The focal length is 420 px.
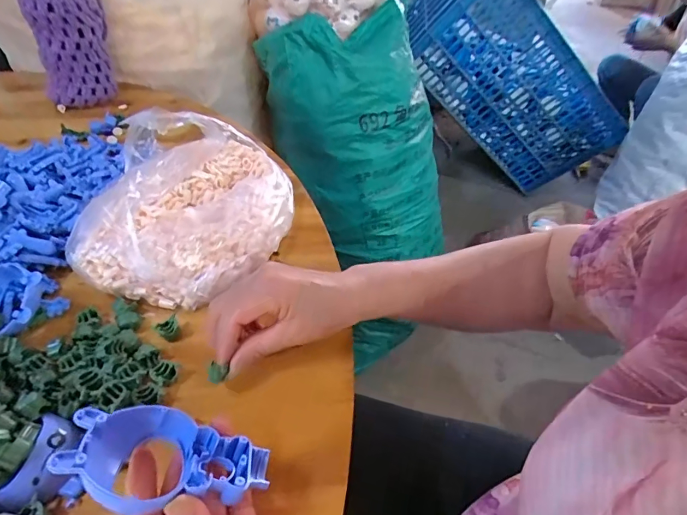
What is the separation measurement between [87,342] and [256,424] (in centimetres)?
15.3

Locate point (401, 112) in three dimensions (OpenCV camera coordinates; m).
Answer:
(0.114, -0.285, 0.825)

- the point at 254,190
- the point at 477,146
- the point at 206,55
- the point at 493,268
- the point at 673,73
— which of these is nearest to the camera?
the point at 493,268

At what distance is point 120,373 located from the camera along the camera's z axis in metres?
0.311

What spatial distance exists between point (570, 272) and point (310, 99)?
599 mm

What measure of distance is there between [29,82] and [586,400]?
98.4 cm

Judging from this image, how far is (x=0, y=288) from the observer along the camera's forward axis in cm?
35.7

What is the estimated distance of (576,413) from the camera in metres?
0.239

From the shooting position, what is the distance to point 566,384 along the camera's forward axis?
3.824ft

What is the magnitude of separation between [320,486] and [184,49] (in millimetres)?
732

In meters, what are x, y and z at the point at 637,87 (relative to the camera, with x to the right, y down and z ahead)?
(1.177, -0.682, 1.690)

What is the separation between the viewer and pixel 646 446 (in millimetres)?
196

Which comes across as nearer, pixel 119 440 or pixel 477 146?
pixel 119 440

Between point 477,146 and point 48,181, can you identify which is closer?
point 48,181

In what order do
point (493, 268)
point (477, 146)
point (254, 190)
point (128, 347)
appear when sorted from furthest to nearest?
1. point (477, 146)
2. point (254, 190)
3. point (493, 268)
4. point (128, 347)

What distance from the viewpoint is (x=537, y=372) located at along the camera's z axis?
1.173 meters

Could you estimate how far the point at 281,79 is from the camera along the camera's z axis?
802 millimetres

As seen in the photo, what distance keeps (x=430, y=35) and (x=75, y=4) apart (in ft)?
3.834

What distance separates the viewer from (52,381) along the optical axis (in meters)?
0.307

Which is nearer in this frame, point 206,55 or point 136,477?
point 136,477

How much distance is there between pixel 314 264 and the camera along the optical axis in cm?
42.3

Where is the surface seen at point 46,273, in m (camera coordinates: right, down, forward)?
(-0.279, 0.015, 0.397)

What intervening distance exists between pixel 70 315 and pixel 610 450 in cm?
40.4
